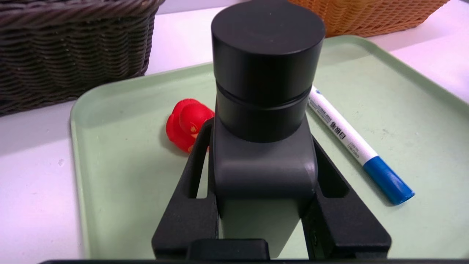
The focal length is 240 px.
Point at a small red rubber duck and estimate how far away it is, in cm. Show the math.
Pixel: (191, 114)
Endpoints: (173, 142), (200, 102)
Apparent size = √((200 - 173)² + (142 - 102)²) = 48 px
Actual size ≈ 3.9 cm
Depth = focal length · actual size / apparent size = 240 · 3.9 / 48 = 19.5 cm
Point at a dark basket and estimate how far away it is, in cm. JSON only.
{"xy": [75, 42], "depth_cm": 17.2}
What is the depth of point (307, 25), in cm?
6.4
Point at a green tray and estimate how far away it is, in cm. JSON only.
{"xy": [407, 116], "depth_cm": 25.9}
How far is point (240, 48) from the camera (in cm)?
5.8
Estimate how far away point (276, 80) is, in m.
0.062
